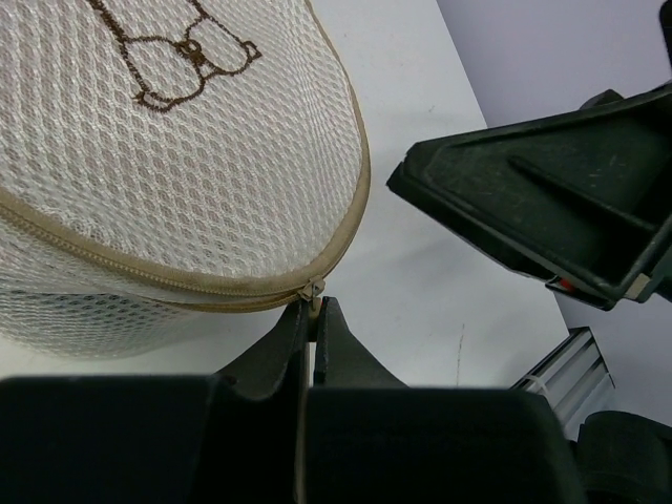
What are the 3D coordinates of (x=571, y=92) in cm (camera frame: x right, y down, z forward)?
(31.5, -21.5, 54.0)

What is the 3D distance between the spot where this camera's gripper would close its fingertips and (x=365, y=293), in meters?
0.21

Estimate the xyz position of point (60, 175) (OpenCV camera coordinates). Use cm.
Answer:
(-6.3, -1.8, 9.4)

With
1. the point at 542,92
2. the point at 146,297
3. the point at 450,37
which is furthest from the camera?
the point at 450,37

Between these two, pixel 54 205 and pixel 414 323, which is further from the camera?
pixel 414 323

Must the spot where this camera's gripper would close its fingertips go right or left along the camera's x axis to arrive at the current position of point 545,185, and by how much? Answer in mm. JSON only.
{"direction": "right", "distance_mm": 77}

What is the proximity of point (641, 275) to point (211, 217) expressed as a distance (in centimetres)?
14.1

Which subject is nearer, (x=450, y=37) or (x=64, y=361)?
(x=64, y=361)

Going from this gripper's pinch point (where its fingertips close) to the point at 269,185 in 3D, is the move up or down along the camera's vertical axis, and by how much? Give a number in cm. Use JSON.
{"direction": "up", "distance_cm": 4.0}

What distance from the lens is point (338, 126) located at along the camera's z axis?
0.534 ft

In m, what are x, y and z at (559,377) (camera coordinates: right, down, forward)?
(0.276, 0.151, 0.501)

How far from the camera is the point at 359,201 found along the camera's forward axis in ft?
0.52

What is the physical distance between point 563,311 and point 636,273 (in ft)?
1.77

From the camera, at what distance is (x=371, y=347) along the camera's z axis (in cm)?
34.5

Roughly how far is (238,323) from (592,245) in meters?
0.22

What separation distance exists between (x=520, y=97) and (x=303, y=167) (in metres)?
0.56

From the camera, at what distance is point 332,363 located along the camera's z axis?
0.279ft

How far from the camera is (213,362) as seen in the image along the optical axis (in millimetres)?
264

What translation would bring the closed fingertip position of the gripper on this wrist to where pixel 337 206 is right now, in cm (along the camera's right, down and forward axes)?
(0.7, -3.5, 0.0)

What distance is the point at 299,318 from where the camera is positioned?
117mm

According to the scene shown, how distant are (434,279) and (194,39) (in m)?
0.34

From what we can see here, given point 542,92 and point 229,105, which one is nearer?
point 229,105

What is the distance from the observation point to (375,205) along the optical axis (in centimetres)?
39.8

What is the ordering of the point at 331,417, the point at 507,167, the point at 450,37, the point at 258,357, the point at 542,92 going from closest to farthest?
the point at 331,417 < the point at 258,357 < the point at 507,167 < the point at 542,92 < the point at 450,37

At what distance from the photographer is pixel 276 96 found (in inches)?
5.70

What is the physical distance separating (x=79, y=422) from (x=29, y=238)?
0.08 metres

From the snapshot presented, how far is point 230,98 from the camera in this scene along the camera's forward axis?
0.13 meters
